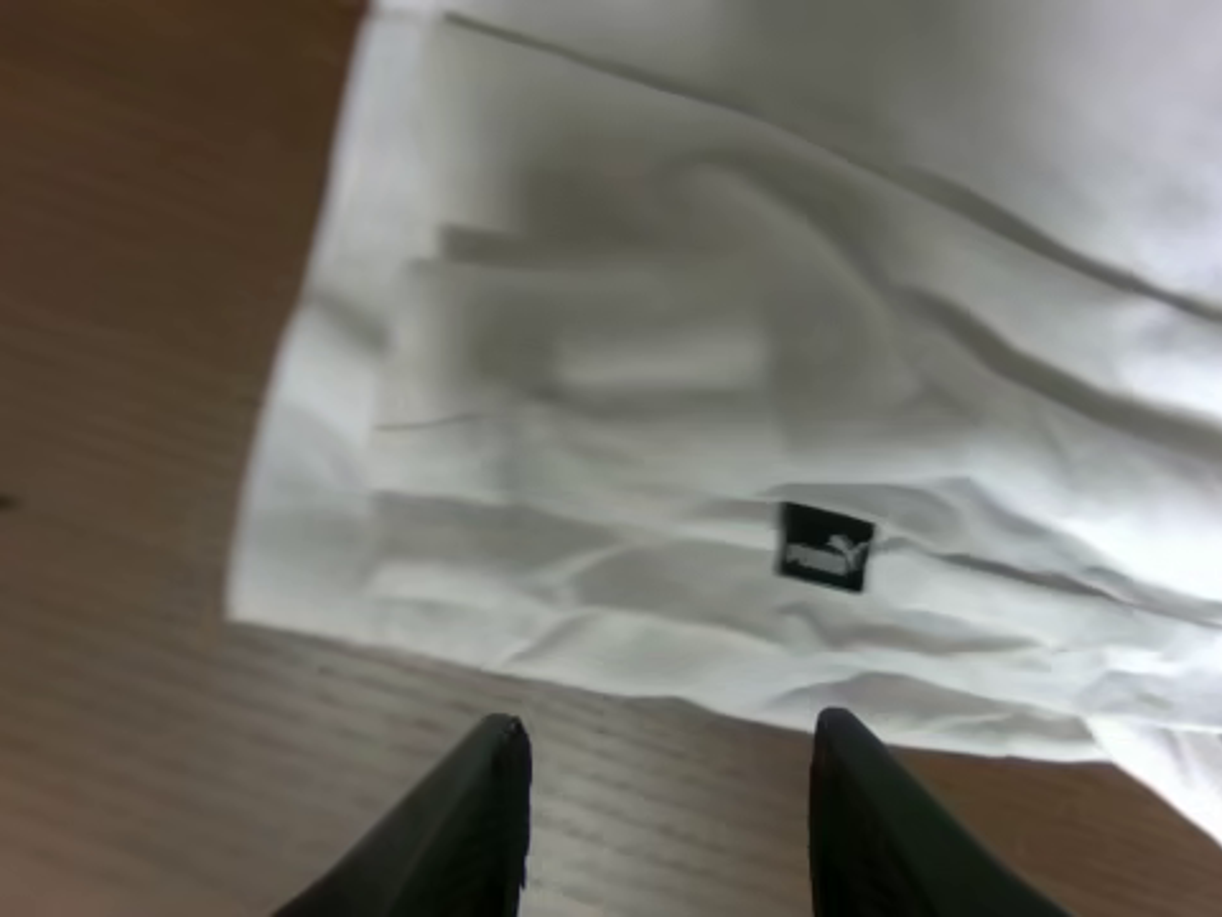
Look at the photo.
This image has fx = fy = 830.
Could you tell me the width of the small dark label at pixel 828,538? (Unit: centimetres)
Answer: 1.7 centimetres
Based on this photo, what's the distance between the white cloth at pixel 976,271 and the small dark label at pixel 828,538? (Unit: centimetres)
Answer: 5.8 centimetres
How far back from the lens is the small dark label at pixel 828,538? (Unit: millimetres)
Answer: 159 millimetres
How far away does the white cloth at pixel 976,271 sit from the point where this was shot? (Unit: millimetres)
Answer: 156 millimetres
